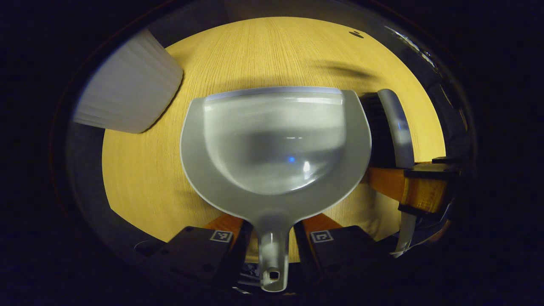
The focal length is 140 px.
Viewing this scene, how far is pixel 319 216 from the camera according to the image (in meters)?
0.100

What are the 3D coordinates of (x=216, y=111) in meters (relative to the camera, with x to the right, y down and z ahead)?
(-0.061, -0.054, 0.134)

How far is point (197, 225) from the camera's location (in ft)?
0.446

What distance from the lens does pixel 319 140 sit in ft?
0.442

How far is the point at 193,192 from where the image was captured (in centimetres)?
13.8

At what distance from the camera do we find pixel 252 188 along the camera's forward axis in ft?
0.443

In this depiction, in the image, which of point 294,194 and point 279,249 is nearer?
point 279,249

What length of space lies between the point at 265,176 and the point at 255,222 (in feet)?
0.178

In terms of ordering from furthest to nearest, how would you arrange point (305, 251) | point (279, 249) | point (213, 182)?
point (213, 182), point (279, 249), point (305, 251)

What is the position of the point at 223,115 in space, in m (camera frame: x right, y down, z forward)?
(-0.052, -0.048, 0.135)

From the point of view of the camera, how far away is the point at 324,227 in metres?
0.084

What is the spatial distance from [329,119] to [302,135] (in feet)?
0.121

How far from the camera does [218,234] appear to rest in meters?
0.071

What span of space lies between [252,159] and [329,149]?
0.081 metres

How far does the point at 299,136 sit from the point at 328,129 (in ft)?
0.109

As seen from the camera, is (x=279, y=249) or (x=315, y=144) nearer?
(x=279, y=249)

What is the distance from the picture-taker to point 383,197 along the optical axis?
12.9 cm

